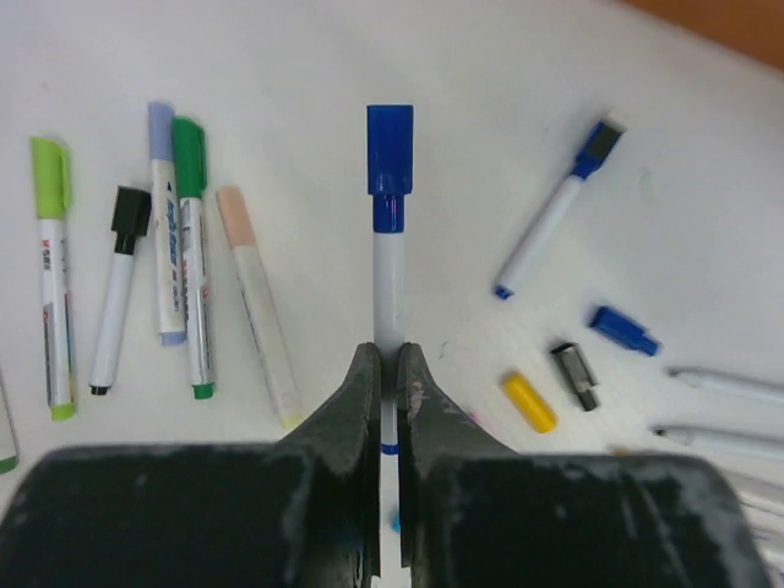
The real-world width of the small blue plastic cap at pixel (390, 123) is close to 0.5 inches.
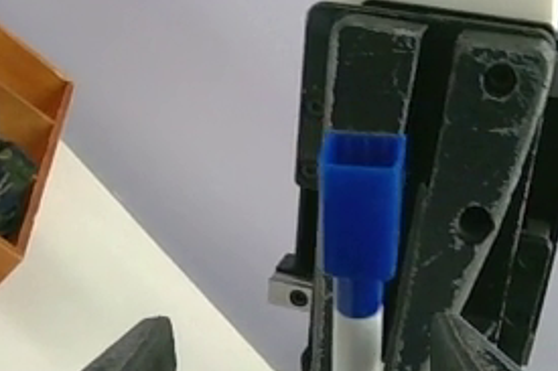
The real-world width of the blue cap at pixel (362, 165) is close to 0.5 inches.
